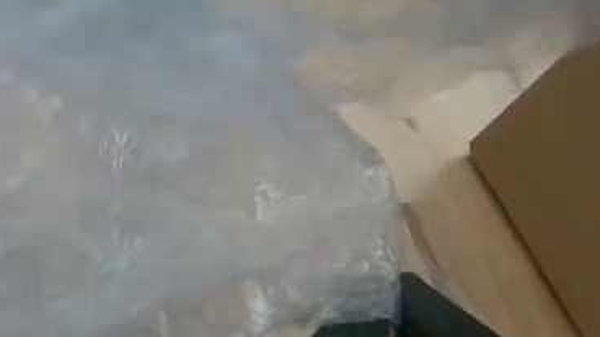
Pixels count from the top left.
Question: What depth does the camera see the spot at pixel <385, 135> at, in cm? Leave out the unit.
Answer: 32.8

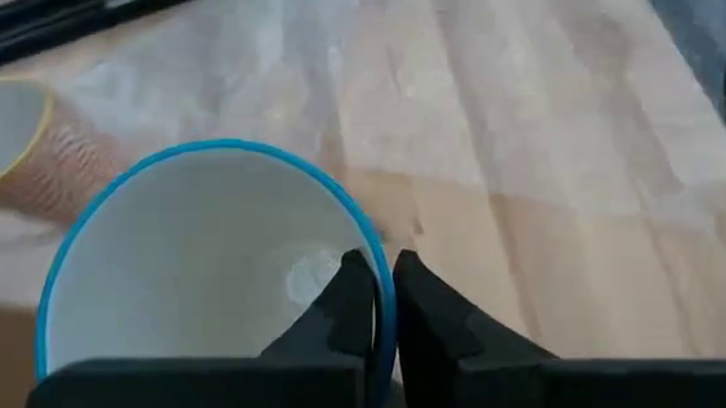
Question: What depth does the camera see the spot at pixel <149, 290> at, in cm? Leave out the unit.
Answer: 12.6

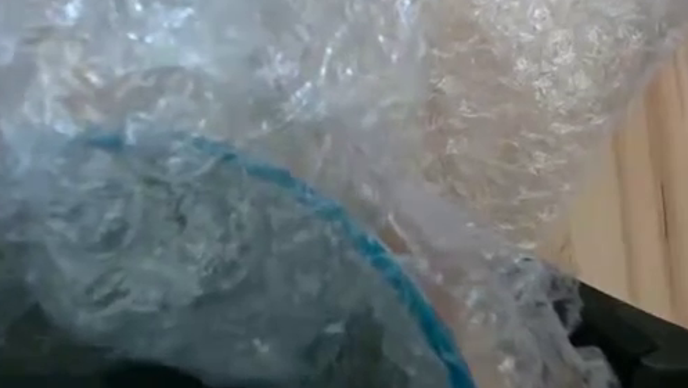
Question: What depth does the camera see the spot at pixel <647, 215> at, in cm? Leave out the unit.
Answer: 14.1

